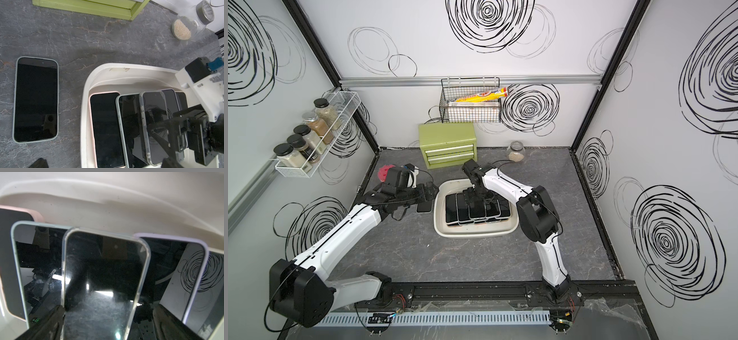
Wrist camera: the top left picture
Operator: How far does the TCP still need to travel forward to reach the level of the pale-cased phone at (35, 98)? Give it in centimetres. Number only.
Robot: 14.2
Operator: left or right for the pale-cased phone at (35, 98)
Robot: left
